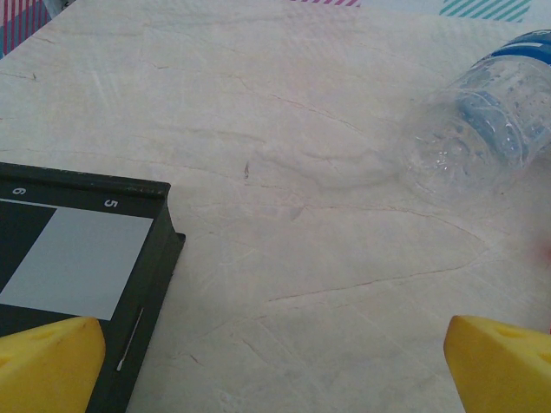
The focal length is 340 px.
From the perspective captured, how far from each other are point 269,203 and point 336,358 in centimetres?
8.7

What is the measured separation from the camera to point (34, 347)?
72 millimetres

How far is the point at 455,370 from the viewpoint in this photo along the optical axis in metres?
0.090

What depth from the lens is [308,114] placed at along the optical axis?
9.50 inches

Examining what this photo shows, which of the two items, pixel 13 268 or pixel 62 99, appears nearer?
pixel 13 268

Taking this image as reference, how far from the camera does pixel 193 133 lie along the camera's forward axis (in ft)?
0.739

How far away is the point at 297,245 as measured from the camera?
0.571 feet

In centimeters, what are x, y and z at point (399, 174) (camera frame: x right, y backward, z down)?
(7.6, -20.8, -1.9)

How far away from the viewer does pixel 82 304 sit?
109 millimetres

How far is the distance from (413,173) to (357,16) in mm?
221

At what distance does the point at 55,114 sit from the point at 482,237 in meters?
0.279

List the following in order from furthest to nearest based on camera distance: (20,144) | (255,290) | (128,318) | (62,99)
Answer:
(62,99) → (20,144) → (255,290) → (128,318)

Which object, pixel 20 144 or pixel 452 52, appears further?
pixel 452 52

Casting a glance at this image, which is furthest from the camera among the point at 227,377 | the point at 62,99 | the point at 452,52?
the point at 452,52

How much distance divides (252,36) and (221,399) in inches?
11.55

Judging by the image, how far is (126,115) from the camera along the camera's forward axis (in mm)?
234

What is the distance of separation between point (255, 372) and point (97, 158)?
15.7 centimetres

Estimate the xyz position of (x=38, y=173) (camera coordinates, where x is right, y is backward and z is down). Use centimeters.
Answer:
(-10.0, -14.1, -1.4)

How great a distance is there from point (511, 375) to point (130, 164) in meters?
0.201

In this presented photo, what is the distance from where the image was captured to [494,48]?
316 mm

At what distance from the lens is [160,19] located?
32.8 centimetres

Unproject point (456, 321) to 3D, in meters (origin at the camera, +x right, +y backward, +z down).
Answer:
(0.047, -0.089, 0.030)
